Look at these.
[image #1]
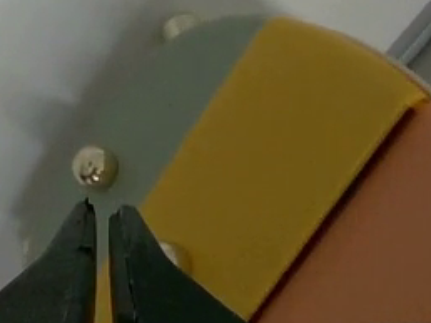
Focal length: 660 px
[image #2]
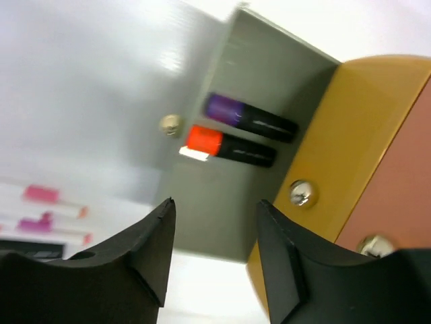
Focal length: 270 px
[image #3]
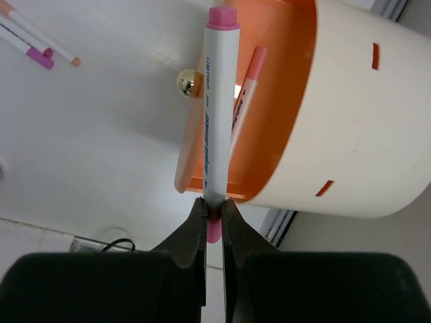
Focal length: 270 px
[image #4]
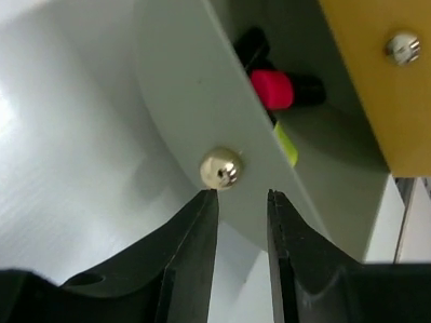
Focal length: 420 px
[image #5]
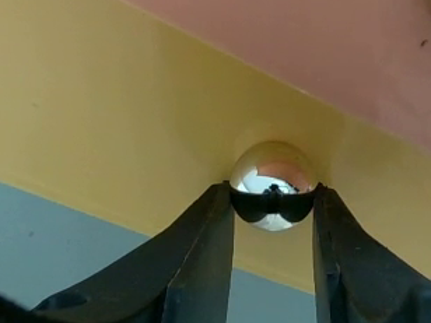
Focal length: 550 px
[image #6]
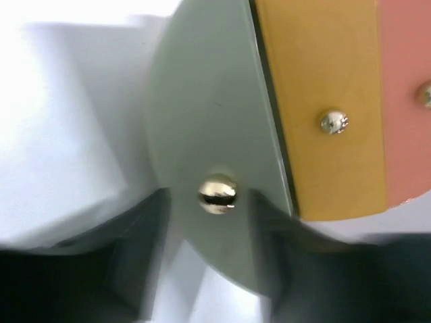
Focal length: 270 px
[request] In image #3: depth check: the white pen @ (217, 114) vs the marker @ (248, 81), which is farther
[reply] marker
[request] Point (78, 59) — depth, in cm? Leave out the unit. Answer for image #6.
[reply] 14.8
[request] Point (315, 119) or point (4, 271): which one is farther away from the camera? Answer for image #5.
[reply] point (4, 271)
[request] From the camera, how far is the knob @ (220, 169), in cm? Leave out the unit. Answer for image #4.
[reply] 21.9
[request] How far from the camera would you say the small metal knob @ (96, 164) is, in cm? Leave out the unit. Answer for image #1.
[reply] 32.0
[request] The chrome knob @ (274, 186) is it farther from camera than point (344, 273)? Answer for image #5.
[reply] Yes
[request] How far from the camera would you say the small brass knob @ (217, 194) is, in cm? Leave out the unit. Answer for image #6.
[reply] 14.4
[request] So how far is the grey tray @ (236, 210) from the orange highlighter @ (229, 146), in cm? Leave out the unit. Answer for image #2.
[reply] 8.1
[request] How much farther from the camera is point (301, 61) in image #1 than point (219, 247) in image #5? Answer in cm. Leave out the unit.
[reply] 17.1
